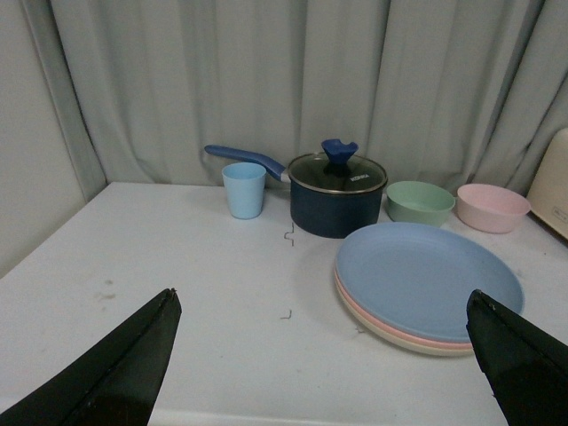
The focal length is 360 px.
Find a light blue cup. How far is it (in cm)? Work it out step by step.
Pixel: (251, 195)
Edge pixels: (244, 162), (244, 218)
Size in the image = 218 - 162 = 56 px
True size ~ 10.2 cm
Depth = focal length * true size / size in the image = 360 * 10.2 / 56 = 65.6 cm
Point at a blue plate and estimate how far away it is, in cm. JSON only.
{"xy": [413, 274], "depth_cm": 48.8}
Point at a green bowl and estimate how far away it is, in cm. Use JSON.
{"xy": [424, 201], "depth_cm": 67.2}
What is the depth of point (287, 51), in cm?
57.5
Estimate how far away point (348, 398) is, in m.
0.344
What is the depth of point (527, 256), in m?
0.555
